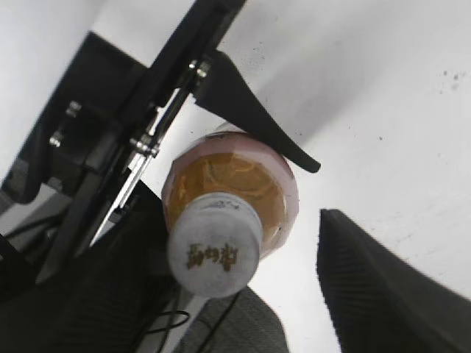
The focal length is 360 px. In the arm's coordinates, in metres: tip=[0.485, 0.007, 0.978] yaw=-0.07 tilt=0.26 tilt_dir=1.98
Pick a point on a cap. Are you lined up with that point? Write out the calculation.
Cap: at (215, 254)
Where the gripper would land: (233, 238)
Offset right in the image ≈ -0.005 m
Offset up in the image ≈ 0.001 m
Image right, in the arm's axes = (cos(yaw), sin(yaw)) = (cos(-0.07), sin(-0.07)) = (0.998, -0.070)
Image up, in the arm's axes = (-sin(yaw), cos(yaw)) = (0.070, 0.998)
Move = offset right × image right + offset up × image up = -0.005 × (0.998, -0.070) + 0.001 × (0.070, 0.998) = (-0.005, 0.001) m
New position = tip + move = (0.485, 0.007) + (-0.005, 0.001) = (0.480, 0.008) m
Distance to move = √((-0.005)² + 0.001²) = 0.005 m
Lined up (within 0.02 m)? 0.005 < 0.02, so yes
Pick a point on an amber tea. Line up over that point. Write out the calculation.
Amber tea: at (235, 177)
Where the gripper would land: (233, 238)
Offset right in the image ≈ -0.002 m
Offset up in the image ≈ 0.015 m
Image right, in the arm's axes = (cos(yaw), sin(yaw)) = (cos(-0.07), sin(-0.07)) = (0.998, -0.070)
Image up, in the arm's axes = (-sin(yaw), cos(yaw)) = (0.070, 0.998)
Move = offset right × image right + offset up × image up = -0.002 × (0.998, -0.070) + 0.015 × (0.070, 0.998) = (-0.001, 0.015) m
New position = tip + move = (0.485, 0.007) + (-0.001, 0.015) = (0.484, 0.022) m
Distance to move = √((-0.001)² + 0.015²) = 0.015 m
Already lined up (within 0.02 m)? 0.015 < 0.02, so yes
